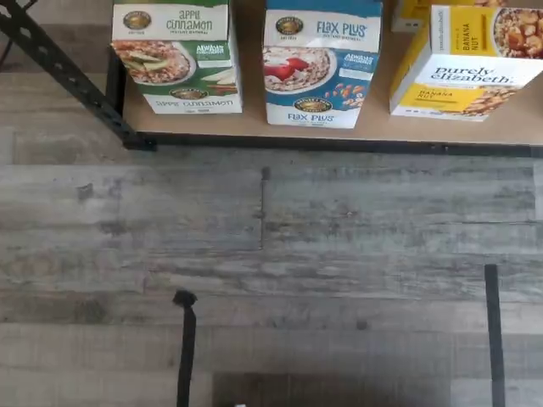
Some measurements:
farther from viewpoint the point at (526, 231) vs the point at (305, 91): the point at (526, 231)
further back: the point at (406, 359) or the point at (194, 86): the point at (406, 359)
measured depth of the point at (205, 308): 780 mm
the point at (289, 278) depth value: 782 mm
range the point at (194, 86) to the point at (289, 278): 321 mm
